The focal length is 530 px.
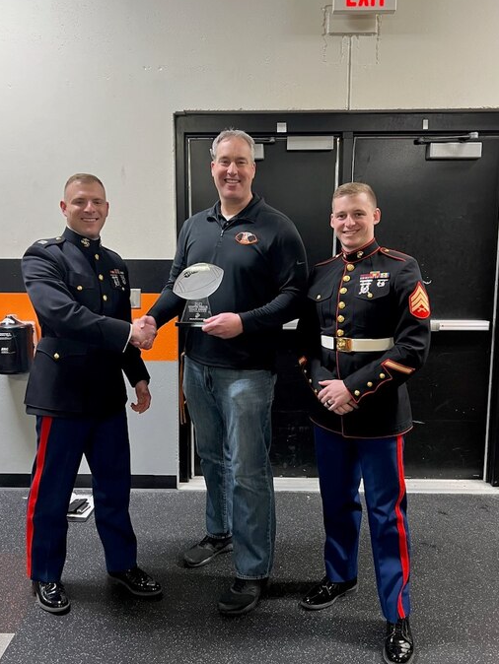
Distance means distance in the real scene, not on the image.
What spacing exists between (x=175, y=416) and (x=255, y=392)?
117 cm

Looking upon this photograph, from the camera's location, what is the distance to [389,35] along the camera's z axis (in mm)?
2704

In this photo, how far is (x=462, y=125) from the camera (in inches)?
111

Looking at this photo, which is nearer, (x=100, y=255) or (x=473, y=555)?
(x=100, y=255)

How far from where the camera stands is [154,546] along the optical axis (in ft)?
7.96

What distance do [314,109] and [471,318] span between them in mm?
1454

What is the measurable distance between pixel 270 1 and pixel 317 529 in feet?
8.72

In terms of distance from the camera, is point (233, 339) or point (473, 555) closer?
point (233, 339)

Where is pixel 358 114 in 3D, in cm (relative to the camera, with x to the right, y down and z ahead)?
(58, -115, 280)

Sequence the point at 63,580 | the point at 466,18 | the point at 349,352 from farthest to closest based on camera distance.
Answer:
1. the point at 466,18
2. the point at 63,580
3. the point at 349,352

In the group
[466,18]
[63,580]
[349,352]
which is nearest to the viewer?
[349,352]

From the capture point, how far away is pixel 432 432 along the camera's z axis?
3138mm

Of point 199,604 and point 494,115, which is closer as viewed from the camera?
point 199,604

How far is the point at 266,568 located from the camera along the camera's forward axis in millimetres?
2021

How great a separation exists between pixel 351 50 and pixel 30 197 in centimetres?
186

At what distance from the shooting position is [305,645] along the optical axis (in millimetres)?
1805

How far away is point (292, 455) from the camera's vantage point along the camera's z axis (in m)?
3.15

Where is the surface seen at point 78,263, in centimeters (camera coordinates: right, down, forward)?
(-62, -25, 189)

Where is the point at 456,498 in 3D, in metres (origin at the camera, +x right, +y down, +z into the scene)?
(1.14, 0.92, 2.95)

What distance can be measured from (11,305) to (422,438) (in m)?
2.48

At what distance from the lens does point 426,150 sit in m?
2.90

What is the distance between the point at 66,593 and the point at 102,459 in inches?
22.5

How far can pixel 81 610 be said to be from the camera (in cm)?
196
